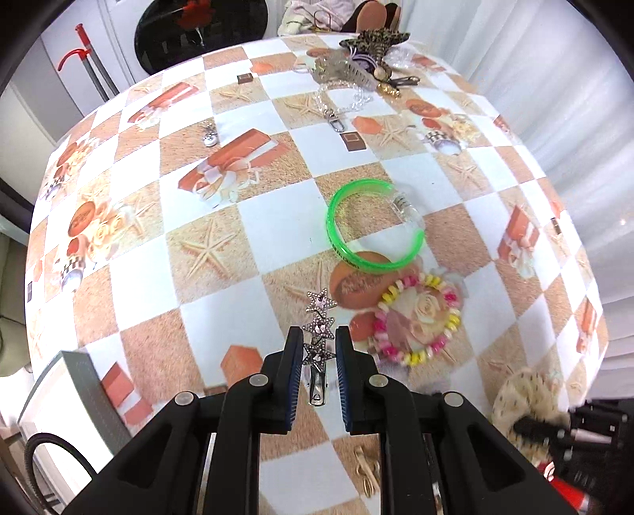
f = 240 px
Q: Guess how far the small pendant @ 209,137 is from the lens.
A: about 201 mm
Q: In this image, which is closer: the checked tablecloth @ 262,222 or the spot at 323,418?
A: the spot at 323,418
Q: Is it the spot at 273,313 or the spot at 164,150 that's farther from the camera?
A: the spot at 164,150
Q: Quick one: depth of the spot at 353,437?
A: about 143 mm
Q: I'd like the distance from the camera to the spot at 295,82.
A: about 235 mm
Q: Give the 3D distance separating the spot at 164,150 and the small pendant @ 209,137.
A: about 52 mm
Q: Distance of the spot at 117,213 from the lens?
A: about 172 mm
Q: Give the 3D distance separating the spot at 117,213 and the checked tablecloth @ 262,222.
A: about 154 mm
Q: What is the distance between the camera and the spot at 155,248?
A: about 168 mm
